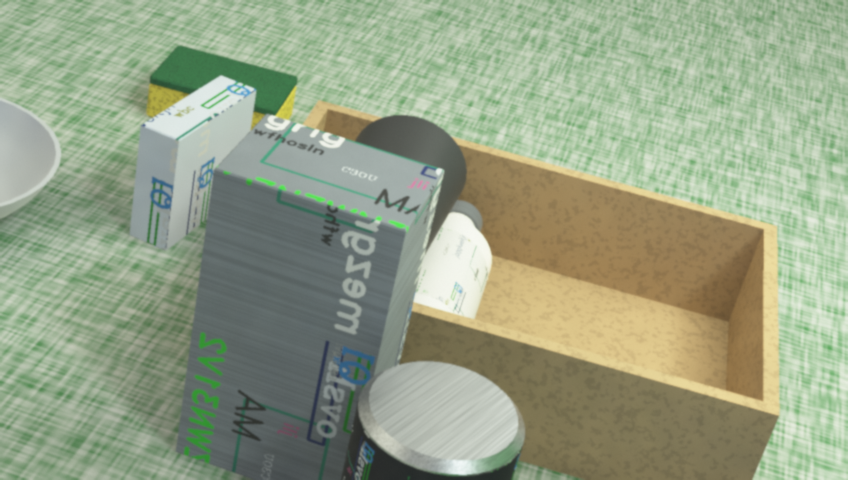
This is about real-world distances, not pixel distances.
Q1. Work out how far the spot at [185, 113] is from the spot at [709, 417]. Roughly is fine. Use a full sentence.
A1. The distance separating the spot at [185, 113] and the spot at [709, 417] is roughly 36 cm.

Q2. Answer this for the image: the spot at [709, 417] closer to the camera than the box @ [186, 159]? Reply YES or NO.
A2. YES.

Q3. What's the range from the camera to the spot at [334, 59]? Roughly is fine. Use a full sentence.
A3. The spot at [334, 59] sits 114 cm from the camera.

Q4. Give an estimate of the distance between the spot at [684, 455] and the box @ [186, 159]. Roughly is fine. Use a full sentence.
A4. Taking depth into account, the spot at [684, 455] and the box @ [186, 159] are 34 cm apart.

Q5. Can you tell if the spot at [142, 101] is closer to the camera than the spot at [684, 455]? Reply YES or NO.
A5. NO.

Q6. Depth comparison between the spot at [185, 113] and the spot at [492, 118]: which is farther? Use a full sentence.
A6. Between the spot at [185, 113] and the spot at [492, 118], the object deeper in the scene is the spot at [492, 118].

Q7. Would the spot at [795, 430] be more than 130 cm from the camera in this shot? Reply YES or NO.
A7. NO.

